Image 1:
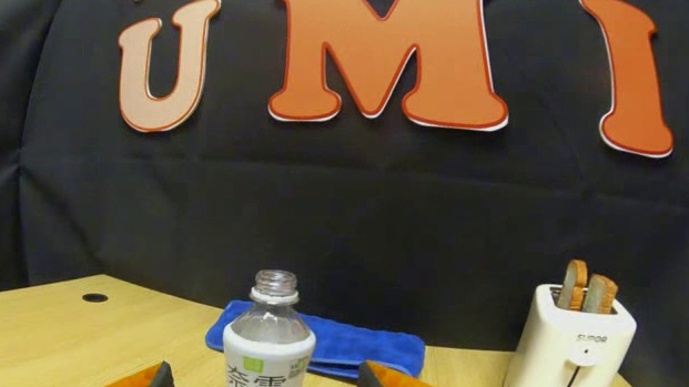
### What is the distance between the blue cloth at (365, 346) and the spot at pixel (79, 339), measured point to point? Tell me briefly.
41.9 centimetres

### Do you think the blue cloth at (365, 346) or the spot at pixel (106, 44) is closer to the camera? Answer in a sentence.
That's the blue cloth at (365, 346).

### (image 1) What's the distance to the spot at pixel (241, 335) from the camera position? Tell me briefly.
Approximately 17.7 centimetres.

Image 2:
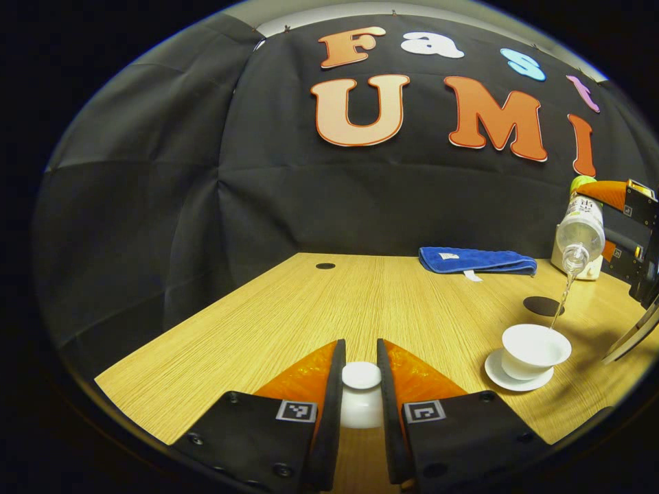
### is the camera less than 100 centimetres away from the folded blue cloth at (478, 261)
yes

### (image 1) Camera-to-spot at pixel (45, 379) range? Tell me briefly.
24.5 centimetres, roughly.

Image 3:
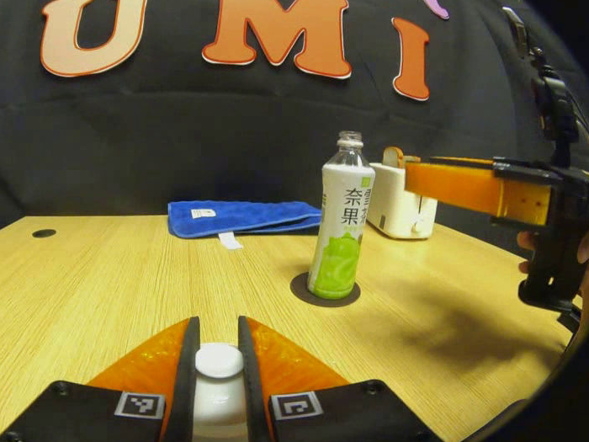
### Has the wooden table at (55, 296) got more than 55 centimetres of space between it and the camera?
no

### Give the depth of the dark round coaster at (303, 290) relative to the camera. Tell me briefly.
35.1 centimetres or so.

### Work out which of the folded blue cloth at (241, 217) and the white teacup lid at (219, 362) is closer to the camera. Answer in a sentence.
That's the white teacup lid.

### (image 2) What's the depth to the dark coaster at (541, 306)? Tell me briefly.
Depth: 26.0 centimetres.

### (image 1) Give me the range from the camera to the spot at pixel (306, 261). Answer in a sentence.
That's 53.9 centimetres.

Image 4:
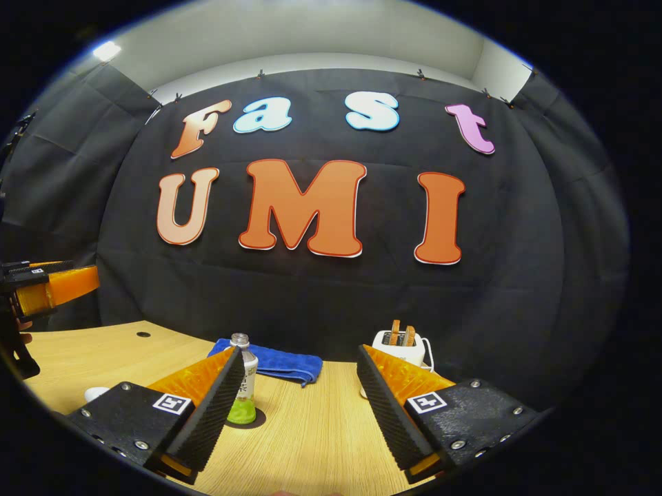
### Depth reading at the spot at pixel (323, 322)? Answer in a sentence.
It's roughly 58.8 centimetres from the lens.

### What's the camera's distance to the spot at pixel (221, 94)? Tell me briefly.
69.5 centimetres or so.

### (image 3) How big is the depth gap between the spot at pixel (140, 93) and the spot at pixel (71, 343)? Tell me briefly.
28.9 centimetres behind.

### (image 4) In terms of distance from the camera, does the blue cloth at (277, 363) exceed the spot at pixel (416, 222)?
no

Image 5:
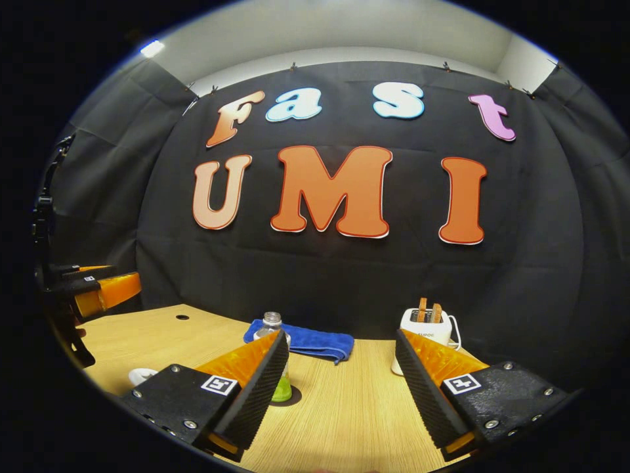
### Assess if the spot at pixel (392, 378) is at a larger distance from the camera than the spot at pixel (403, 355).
yes

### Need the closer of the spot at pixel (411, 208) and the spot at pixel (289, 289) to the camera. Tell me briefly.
Going with the spot at pixel (411, 208).

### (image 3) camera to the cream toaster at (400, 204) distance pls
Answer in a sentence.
I'd say 53.2 centimetres.

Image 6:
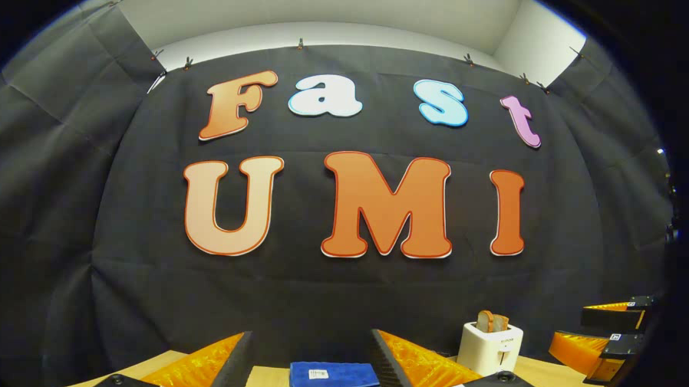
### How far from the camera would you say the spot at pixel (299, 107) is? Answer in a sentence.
It's roughly 75.5 centimetres from the lens.

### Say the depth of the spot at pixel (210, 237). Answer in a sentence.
That's 59.8 centimetres.

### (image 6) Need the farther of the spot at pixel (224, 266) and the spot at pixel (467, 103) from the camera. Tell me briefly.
the spot at pixel (467, 103)

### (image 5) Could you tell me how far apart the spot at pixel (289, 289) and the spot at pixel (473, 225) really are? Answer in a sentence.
I get 60.0 centimetres.

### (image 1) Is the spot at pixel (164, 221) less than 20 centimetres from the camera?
no

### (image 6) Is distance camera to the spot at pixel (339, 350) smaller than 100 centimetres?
yes

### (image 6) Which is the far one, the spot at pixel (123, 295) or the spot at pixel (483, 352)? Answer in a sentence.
The spot at pixel (123, 295) is more distant.

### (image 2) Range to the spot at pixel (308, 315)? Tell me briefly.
About 34.3 centimetres.

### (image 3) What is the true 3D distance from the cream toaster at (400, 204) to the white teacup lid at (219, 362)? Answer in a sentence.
The distance is about 51.2 centimetres.

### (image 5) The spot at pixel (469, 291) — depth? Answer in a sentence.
It's about 47.6 centimetres away.

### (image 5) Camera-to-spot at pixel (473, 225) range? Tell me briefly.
Roughly 48.0 centimetres from the viewpoint.

